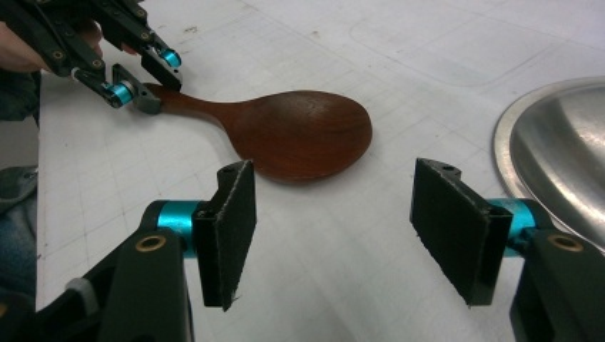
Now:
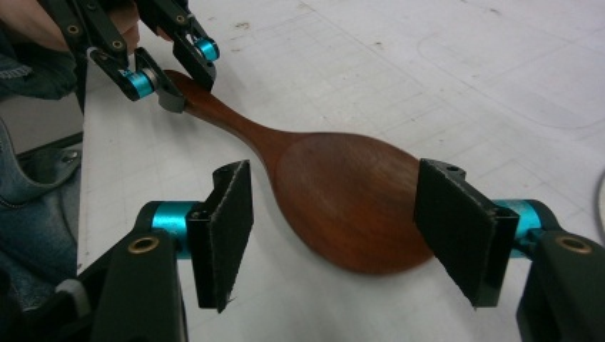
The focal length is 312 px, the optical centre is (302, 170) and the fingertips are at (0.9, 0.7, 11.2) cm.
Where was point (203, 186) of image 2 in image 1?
[156, 172]
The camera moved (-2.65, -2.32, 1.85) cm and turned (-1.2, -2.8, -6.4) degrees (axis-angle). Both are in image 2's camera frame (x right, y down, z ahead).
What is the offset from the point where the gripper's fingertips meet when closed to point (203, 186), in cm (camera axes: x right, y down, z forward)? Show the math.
Same point in image 1: (156, 172)
Lens distortion: small
With the camera's turn undone = (156, 172) rotated by (1.2, 2.8, 6.4) degrees = (175, 150)
Shift in y = 150 - 186 = -36 px
Pixels from centre = 150 - 170 = -20 px
Depth = (focal length × move down - pixels from centre × move ahead) / shift = (312 × (-2.32) - (-20) × 1.85) / (-36) = (-723.84 - (-37)) / (-36) = -686.84 / (-36) = 19.1 cm
Right of the camera = (x - centre x) × depth / focal length = (203 - 302) × 19.1 / 312 = -6.1 cm
Down from the camera = (y - centre y) × depth / focal length = (186 - 170) × 19.1 / 312 = 1.0 cm
Offset = (right, down, depth) - fingertips = (-6.1, 1.0, 19.1) - (0.9, 0.7, 11.2) = (-7.0, 0.3, 7.9) cm
Between the fingers? no
